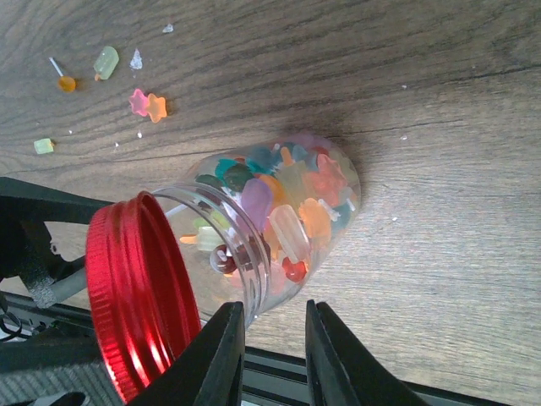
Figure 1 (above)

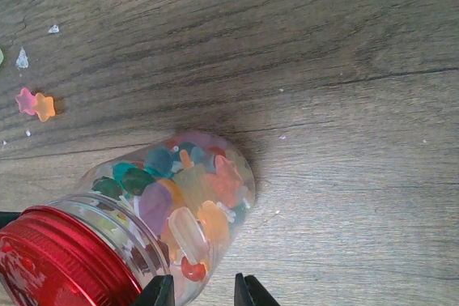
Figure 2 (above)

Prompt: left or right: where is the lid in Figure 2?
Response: Left

